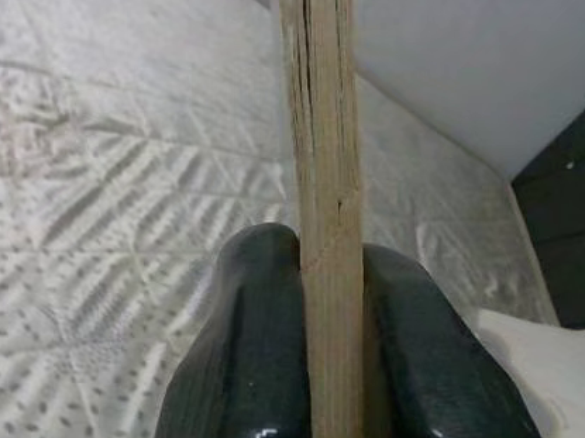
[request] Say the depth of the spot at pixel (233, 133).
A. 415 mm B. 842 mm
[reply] B. 842 mm
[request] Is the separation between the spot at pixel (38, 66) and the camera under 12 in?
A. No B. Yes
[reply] A. No
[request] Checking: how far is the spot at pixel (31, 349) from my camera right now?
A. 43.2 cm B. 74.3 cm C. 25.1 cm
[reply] A. 43.2 cm
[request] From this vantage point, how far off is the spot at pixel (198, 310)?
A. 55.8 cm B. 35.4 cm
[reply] A. 55.8 cm
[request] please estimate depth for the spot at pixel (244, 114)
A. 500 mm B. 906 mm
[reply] B. 906 mm
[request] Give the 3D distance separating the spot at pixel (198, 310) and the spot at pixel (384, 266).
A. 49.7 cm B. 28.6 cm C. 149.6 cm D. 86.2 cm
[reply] A. 49.7 cm
